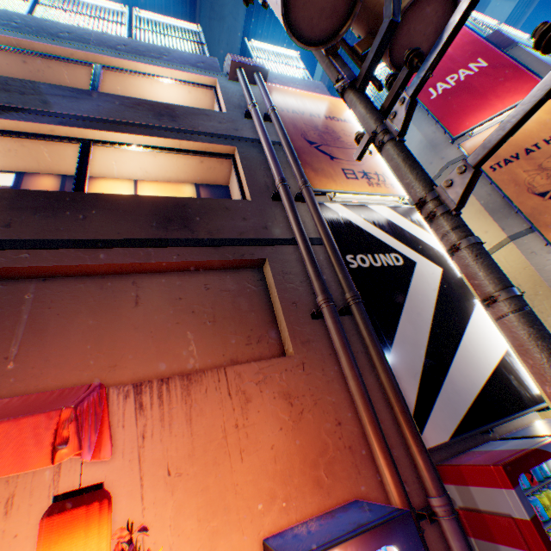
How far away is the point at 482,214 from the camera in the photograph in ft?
25.5

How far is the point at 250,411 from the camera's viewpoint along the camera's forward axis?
3242 millimetres

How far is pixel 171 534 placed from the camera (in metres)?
2.50

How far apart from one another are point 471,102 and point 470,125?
2.96 feet

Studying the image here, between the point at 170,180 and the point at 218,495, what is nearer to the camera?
the point at 218,495

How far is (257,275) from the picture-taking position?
4.68 meters

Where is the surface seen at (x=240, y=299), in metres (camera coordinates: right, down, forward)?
(-0.55, 0.37, 4.34)

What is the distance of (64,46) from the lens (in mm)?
6277

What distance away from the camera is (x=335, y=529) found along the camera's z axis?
2.37 m

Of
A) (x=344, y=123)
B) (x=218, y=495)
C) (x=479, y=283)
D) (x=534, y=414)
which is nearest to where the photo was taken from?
(x=479, y=283)

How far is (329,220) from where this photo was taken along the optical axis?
5262 millimetres

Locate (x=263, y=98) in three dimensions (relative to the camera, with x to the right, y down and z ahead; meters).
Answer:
(-0.30, -4.53, 7.06)

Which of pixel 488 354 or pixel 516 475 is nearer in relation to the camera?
pixel 516 475

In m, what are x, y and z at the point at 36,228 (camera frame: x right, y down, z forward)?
(-3.22, -0.63, 3.72)

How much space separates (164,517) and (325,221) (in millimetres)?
4437

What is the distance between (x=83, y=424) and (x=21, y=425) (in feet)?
1.25

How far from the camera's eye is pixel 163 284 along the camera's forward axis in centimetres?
410

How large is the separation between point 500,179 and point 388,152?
7401 millimetres

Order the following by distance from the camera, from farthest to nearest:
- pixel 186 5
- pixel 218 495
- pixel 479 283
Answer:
pixel 186 5 > pixel 218 495 > pixel 479 283

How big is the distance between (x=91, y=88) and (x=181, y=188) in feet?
9.28

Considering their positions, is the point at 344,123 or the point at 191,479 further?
the point at 344,123

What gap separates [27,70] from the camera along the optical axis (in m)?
6.38

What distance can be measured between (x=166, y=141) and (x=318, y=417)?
565cm
